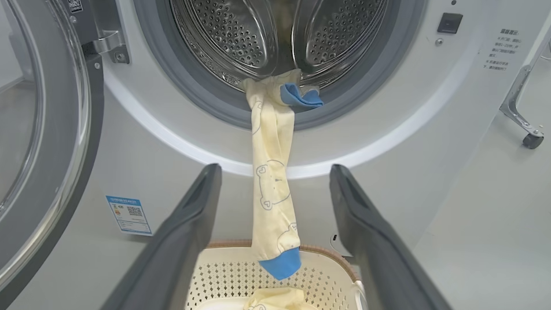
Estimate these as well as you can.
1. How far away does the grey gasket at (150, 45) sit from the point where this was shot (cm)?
33.4 cm.
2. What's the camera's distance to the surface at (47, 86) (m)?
0.243 m.
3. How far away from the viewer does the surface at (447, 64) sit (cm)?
32.5 cm.
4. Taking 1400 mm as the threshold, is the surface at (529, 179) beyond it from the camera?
No.
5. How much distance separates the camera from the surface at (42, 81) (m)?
0.241 m.
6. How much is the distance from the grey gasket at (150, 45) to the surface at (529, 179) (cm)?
103.6 cm.
